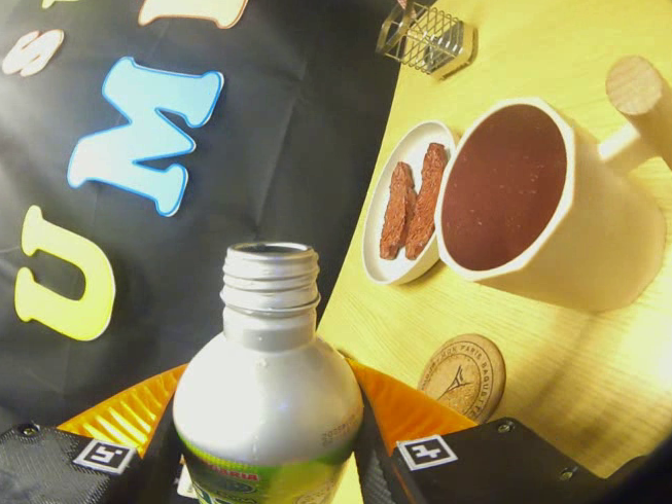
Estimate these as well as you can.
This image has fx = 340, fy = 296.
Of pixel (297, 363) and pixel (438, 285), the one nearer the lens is pixel (297, 363).
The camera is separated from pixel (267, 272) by 9.3 centimetres.
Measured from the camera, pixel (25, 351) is 54.1 centimetres away.
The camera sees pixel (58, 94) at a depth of 52.0 centimetres.
